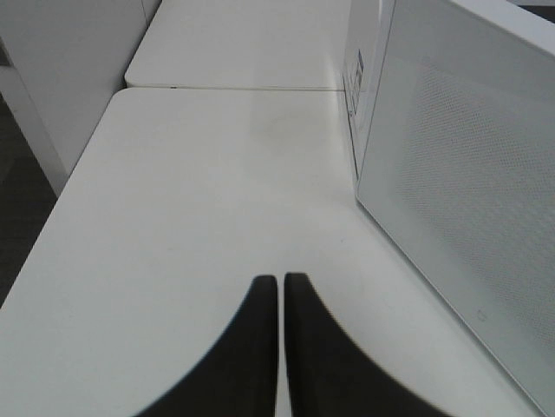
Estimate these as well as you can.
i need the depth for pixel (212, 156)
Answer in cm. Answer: 56.0 cm
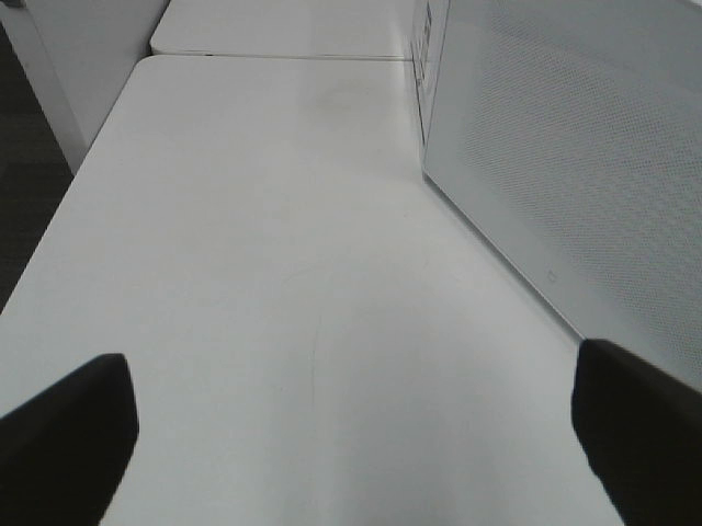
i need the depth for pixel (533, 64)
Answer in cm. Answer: 36.7 cm
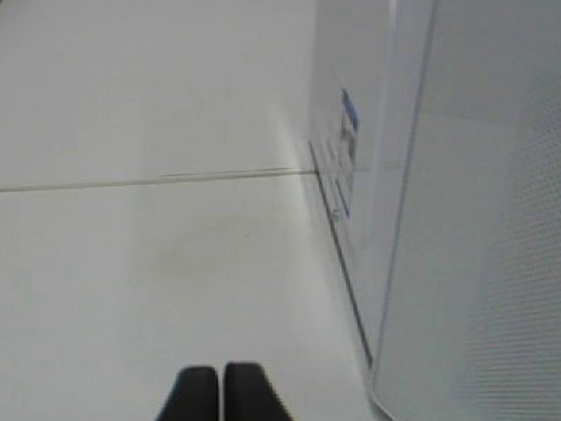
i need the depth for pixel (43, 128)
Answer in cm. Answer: 63.1 cm
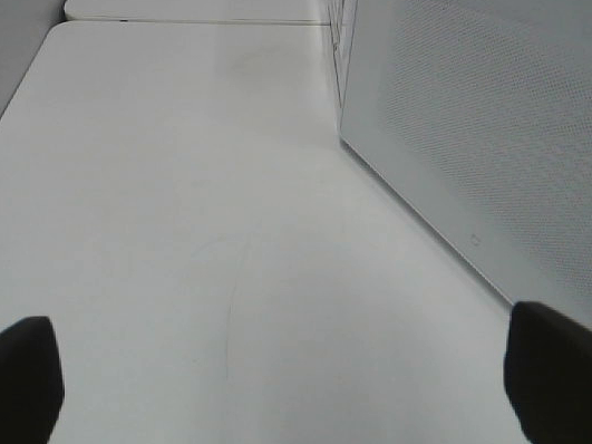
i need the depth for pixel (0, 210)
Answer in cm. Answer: 47.9 cm
